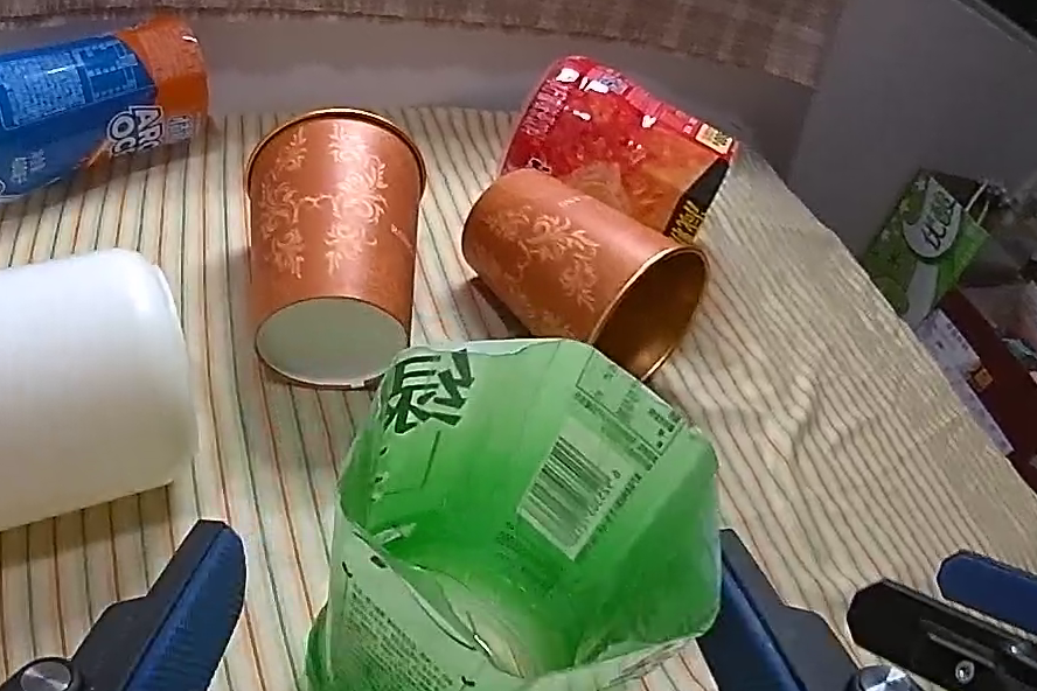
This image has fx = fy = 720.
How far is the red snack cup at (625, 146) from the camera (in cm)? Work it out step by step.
Actual size ≈ 9.5 cm
Edges: (524, 107), (722, 183)
Apparent size = sqrt((722 - 524)^2 + (183 - 107)^2) = 212 px
Depth = focal length * actual size / apparent size = 720 * 9.5 / 212 = 32.3 cm
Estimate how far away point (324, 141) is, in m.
0.25
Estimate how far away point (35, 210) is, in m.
0.28
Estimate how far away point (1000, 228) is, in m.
0.69
